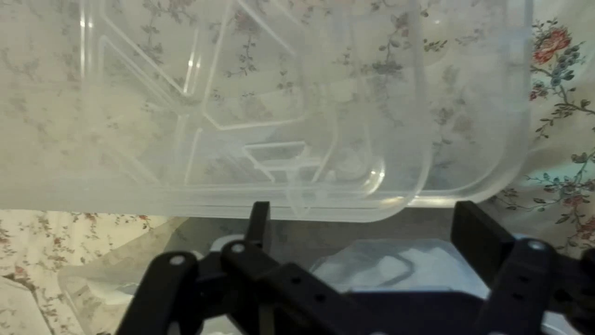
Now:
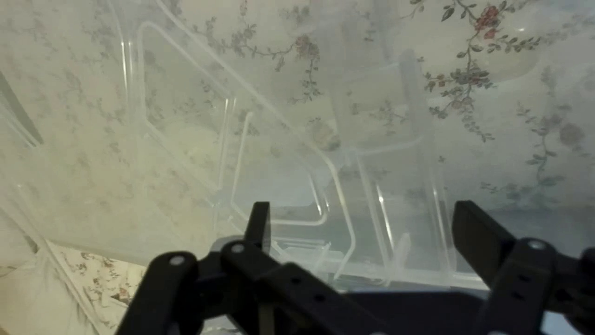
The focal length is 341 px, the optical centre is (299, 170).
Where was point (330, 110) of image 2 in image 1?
[264, 87]
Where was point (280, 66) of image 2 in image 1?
[217, 38]
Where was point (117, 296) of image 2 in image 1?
[11, 275]
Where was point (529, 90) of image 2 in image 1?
[433, 85]
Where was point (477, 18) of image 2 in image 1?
[397, 17]
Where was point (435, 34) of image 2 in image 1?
[363, 26]
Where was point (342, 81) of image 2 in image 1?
[278, 60]
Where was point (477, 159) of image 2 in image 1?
[389, 142]
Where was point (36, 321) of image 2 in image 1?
out of view
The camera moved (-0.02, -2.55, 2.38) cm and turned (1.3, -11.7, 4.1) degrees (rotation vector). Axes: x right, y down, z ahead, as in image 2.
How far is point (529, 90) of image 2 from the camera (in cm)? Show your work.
Match in image 1: (433, 85)
Lens distortion: small
Without the rotation = (433, 85) rotated by (-1.3, 11.7, -4.1) degrees = (513, 71)
Parallax in y = 71 - 90 = -19 px
Pixels from centre = 71 - 170 = -99 px
Depth = (focal length · move down - pixels from centre · move ahead) / parallax = (341 · (-2.55) - (-99) · 2.38) / (-19) = (-869.55 - (-235.62)) / (-19) = -633.93 / (-19) = 33.4 cm
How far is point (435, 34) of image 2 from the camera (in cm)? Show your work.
Match in image 1: (363, 26)
Lens distortion: small
Without the rotation = (363, 26) rotated by (-1.3, 11.7, -4.1) degrees = (427, 20)
Parallax in y = 20 - 34 = -14 px
Pixels from centre = 20 - 170 = -150 px
Depth = (focal length · move down - pixels from centre · move ahead) / parallax = (341 · (-2.55) - (-150) · 2.38) / (-14) = (-869.55 - (-357)) / (-14) = -512.55 / (-14) = 36.6 cm
